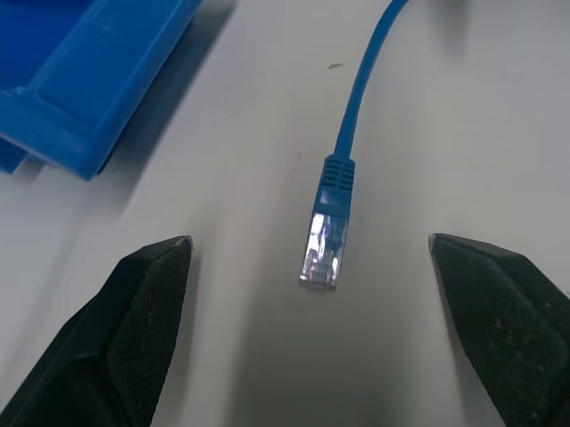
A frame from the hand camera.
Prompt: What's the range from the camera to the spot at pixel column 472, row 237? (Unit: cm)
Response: 10.0 cm.

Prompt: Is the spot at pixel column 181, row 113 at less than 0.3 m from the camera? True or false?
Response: True.

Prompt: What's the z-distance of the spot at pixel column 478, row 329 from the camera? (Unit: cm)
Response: 7.6 cm.

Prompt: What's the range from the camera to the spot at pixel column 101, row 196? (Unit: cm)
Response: 12.4 cm.

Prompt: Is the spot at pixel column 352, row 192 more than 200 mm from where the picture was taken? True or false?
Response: False.

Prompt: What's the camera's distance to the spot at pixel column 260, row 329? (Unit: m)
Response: 0.096 m.

